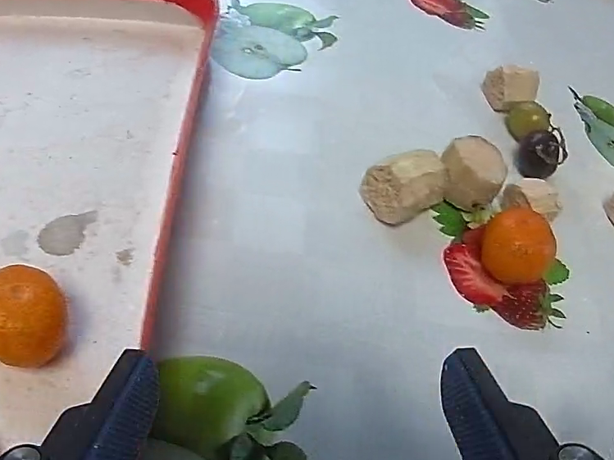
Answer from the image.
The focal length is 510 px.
[request] Toward the orange at (x=20, y=311), how far does the small beige chunk at (x=403, y=185) need to go in each camera direction: left/right, up/down, forward/back? [centimeters]
[reply] Left: 13.5 cm, down: 4.5 cm, back: 7.4 cm
[request] Check this for me: is the small beige chunk wider than 4.3 cm? (Y/N)
[reply] N
